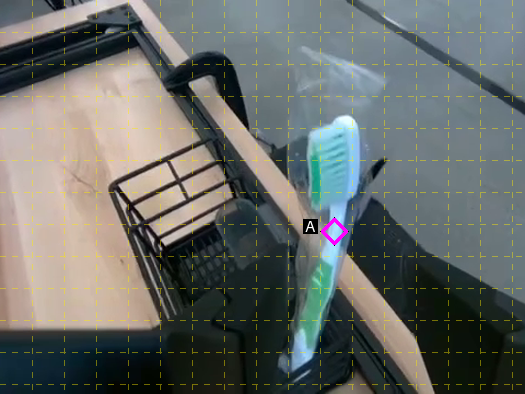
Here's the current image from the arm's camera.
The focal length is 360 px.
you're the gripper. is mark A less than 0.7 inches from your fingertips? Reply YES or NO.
NO
